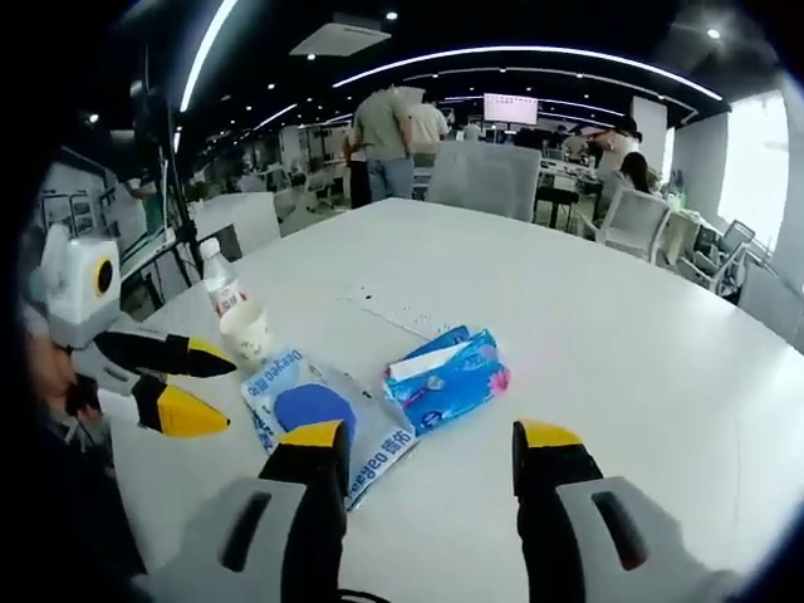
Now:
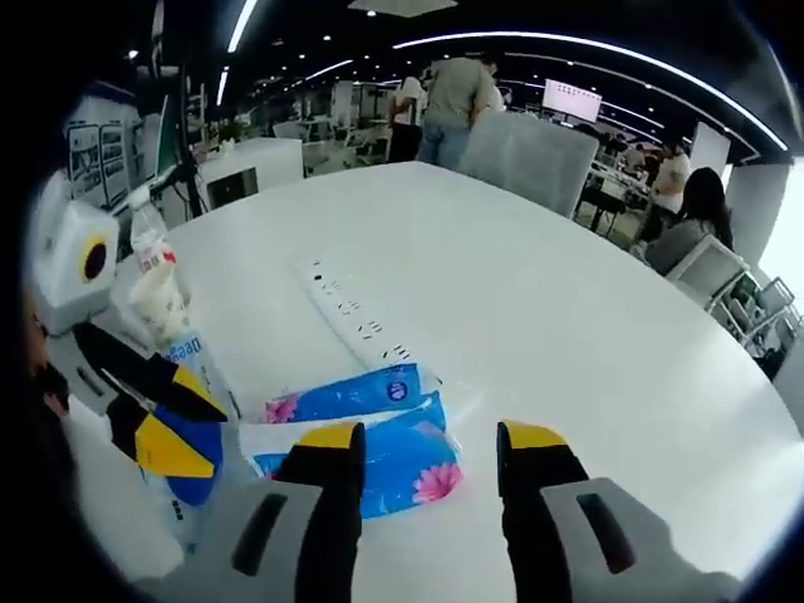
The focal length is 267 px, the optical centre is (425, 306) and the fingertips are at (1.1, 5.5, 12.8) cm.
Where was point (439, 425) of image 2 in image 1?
[492, 344]
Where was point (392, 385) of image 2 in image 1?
[455, 337]
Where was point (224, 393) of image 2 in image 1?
[341, 377]
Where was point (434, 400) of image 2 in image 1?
[485, 332]
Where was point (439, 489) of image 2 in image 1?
[500, 385]
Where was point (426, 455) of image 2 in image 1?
[489, 364]
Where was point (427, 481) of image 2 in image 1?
[493, 381]
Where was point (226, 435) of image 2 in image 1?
[356, 401]
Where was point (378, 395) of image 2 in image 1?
[449, 342]
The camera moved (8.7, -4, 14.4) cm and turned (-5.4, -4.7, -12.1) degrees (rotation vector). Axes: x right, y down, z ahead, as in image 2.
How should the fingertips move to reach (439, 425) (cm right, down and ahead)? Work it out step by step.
In image 1: (492, 344)
Lens distortion: small
With the camera's turn undone = (492, 344) rotated by (5.4, 4.7, 12.1) degrees = (508, 335)
Shift in y = 335 − 425 = -90 px
Pixels from centre = 335 − 306 = 29 px
Depth = (focal length × move down − pixels from centre × move ahead) ÷ shift = (267 × (-4) − 29 × 14.4) ÷ (-90) = (-1068 − 417.6) ÷ (-90) = -1485.6 ÷ (-90) = 16.5 cm
Right of the camera ≈ 0.9 cm
Down from the camera ≈ 7.9 cm
From the fingertips = (right, down, depth) − fingertips = (0.9, 7.9, 16.5) − (1.1, 5.5, 12.8) = (-0.2, 2.4, 3.7) cm
Would the fingertips close on that exact spot? no
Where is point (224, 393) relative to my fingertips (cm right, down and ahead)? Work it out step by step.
In image 1: (341, 377)
Lens distortion: too large to triangulate
Estimated depth ≈ 17.7 cm
Right of the camera ≈ -17.9 cm
Down from the camera ≈ 7.8 cm
From the fingertips = (right, down, depth) − fingertips = (-17.9, 7.8, 17.7) − (1.1, 5.5, 12.8) = (-19.0, 2.3, 4.9) cm
Would the fingertips close on that exact spot? no
